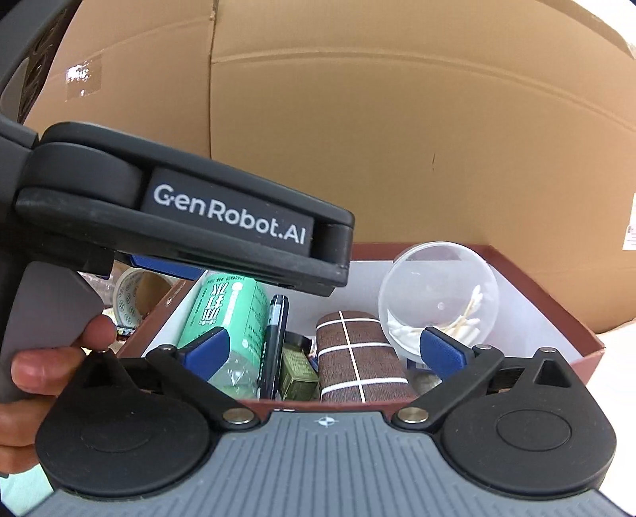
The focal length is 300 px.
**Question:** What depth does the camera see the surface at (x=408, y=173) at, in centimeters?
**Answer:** 26.0 centimeters

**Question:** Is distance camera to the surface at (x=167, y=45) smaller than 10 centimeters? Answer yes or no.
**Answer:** no

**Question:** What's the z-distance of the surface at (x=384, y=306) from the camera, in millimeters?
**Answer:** 215 millimeters

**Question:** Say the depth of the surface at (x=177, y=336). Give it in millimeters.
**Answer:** 189 millimeters

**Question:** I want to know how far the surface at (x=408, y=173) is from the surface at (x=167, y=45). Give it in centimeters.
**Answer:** 28.1 centimeters

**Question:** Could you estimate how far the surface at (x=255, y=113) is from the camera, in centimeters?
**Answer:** 24.3 centimeters

